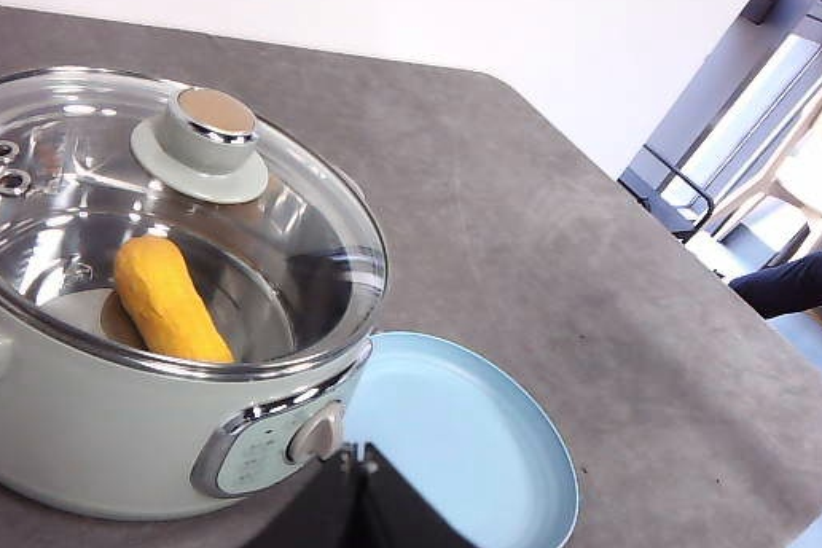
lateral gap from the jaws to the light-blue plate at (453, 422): Right: 7 cm
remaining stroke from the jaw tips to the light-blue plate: 37 cm
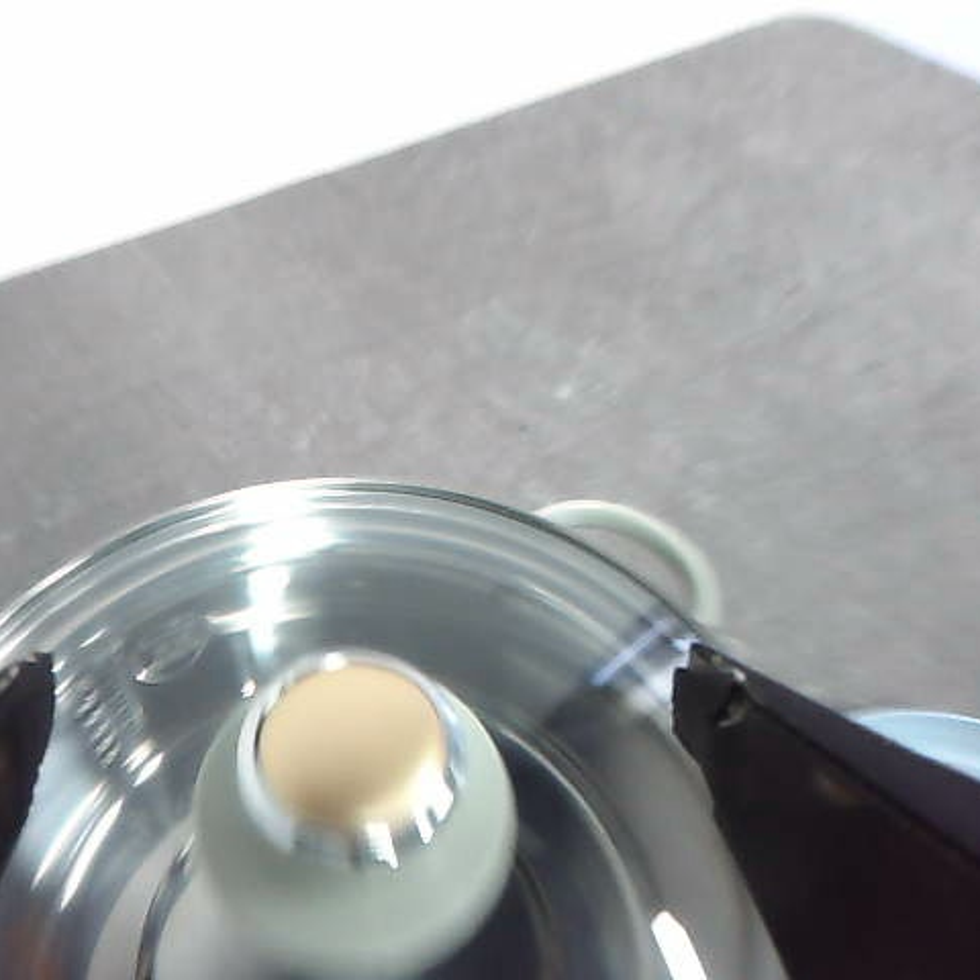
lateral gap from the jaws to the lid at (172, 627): Left: 6 cm
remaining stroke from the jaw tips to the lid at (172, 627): 14 cm
